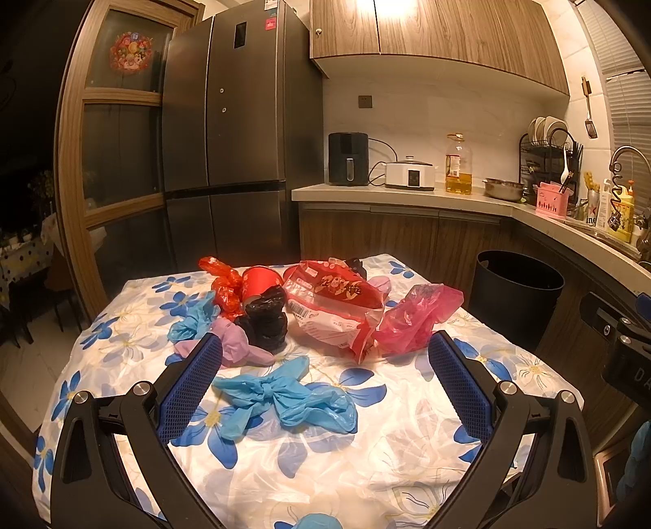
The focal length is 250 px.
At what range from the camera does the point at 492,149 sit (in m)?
1.21

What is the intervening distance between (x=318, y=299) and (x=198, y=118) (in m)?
1.08

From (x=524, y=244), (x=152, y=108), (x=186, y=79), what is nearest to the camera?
(x=524, y=244)

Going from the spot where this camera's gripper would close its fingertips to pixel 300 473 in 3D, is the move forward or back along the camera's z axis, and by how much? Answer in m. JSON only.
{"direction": "forward", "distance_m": 0.034}

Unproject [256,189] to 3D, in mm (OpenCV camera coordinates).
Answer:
(-276, -318, 976)

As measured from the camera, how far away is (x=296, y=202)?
1126mm

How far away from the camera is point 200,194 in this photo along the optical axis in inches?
41.53

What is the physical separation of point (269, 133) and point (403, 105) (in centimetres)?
93.1

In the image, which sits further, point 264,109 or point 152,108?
point 152,108

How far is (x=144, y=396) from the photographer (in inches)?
2.26

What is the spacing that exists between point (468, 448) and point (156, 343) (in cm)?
43.7

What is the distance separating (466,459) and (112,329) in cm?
55.4

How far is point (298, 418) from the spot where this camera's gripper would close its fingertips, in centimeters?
14.0

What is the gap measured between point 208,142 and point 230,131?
0.429ft

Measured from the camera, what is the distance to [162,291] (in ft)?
1.58

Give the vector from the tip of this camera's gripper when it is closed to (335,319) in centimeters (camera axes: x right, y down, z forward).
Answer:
(1.5, 3.2, 18.0)

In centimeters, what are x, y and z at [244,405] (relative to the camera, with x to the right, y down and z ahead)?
(-8.4, 14.7, 22.6)

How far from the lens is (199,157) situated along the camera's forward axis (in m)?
0.98

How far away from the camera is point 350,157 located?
1238 mm

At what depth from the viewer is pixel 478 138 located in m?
1.21

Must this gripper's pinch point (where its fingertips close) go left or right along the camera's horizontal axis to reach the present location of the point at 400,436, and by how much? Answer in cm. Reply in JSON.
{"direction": "right", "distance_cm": 7.9}

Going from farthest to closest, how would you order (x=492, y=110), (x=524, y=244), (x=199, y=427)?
(x=492, y=110) → (x=524, y=244) → (x=199, y=427)

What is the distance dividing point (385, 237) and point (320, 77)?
43.42 inches

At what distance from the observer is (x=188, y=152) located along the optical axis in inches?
38.91

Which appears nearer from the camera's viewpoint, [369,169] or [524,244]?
[524,244]

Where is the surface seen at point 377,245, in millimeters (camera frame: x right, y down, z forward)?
(231, -90, 1074)

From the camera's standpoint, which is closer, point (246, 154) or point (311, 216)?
point (246, 154)
